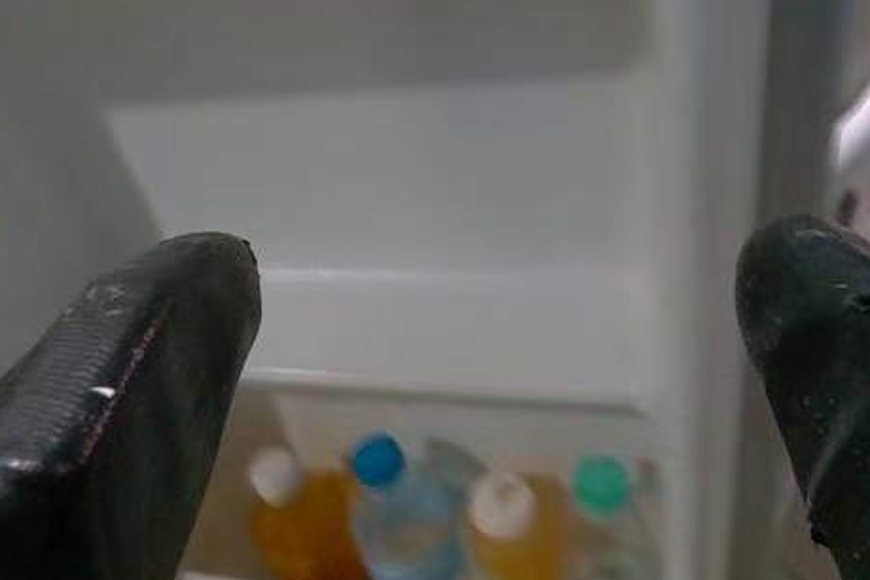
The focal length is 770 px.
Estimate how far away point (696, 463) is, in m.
0.363
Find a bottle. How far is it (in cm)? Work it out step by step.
Pixel: (512, 508)
Edge pixels: (473, 549), (560, 548)
Apparent span = √((560 − 473)² + (549 − 548)²) = 87 px
Real span ≈ 5.7 cm
Depth = focal length × real span ÷ apparent span = 770 × 5.7 ÷ 87 = 50.4 cm
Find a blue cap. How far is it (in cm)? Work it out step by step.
Pixel: (378, 461)
Edge pixels: (355, 475), (399, 445)
Apparent span = √((399 − 355)² + (475 − 445)²) = 53 px
Real span ≈ 3.3 cm
Depth = focal length × real span ÷ apparent span = 770 × 3.3 ÷ 53 = 47.9 cm
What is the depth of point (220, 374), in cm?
8.6
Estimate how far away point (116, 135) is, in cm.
40.4
